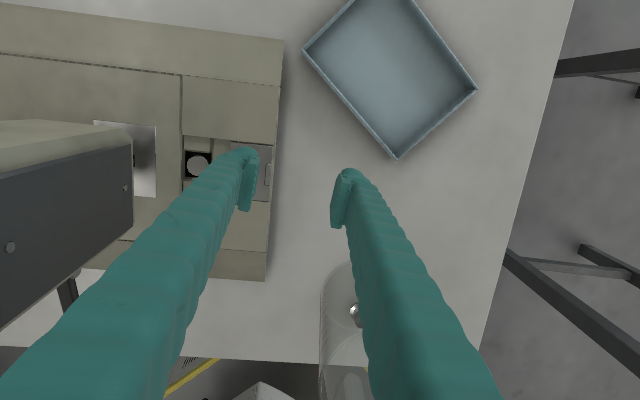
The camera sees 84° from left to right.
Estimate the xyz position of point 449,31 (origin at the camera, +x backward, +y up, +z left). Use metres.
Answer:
(-0.365, 0.172, -0.132)

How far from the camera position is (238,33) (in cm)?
35.5

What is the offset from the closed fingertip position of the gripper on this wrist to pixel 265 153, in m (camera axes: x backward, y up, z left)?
(-0.071, 0.037, 0.036)

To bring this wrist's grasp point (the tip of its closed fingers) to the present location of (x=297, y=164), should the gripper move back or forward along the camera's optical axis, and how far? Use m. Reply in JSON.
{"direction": "forward", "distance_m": 0.092}

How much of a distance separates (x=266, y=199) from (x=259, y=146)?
5.7 cm

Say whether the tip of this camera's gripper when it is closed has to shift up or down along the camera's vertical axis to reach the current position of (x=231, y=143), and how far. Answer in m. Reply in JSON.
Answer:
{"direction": "up", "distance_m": 0.047}

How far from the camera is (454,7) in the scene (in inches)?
14.15

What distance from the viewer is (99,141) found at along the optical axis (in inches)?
9.62

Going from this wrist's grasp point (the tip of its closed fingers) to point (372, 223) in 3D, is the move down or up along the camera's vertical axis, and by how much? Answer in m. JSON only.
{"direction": "down", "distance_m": 0.023}

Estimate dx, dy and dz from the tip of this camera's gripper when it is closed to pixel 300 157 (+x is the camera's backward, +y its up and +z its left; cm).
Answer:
(-9.0, 3.5, 0.1)

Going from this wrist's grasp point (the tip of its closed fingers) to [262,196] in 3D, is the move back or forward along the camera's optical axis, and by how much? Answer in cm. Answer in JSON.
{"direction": "forward", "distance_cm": 8.3}

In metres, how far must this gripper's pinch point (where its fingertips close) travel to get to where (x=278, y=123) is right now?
0.11

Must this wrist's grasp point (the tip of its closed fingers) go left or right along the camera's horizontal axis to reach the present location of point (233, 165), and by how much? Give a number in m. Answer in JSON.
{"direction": "left", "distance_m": 0.040}

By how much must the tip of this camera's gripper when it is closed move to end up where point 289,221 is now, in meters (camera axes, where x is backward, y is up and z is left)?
(-0.110, -0.036, 0.014)

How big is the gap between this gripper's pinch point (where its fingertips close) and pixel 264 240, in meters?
0.12

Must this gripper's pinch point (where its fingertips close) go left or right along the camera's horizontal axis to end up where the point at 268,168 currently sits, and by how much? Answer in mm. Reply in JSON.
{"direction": "left", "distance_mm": 33}

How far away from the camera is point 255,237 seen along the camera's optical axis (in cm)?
39.8

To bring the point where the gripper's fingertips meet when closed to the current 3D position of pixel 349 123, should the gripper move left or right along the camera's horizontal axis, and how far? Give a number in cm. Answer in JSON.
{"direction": "right", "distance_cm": 5.2}
